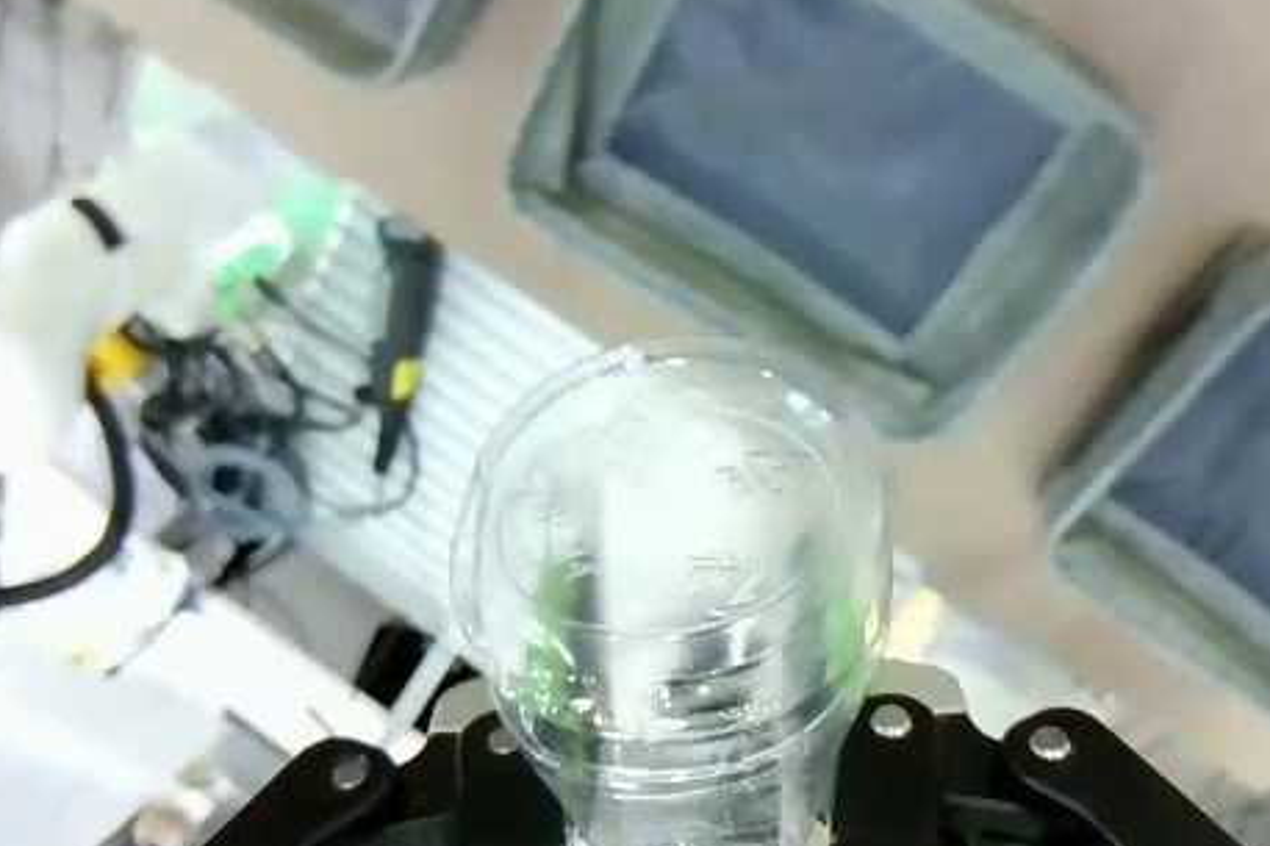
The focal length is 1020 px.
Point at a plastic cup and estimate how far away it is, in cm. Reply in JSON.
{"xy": [669, 583], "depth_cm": 10.4}
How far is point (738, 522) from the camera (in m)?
0.106
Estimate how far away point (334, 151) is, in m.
0.656
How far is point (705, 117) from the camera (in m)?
0.563
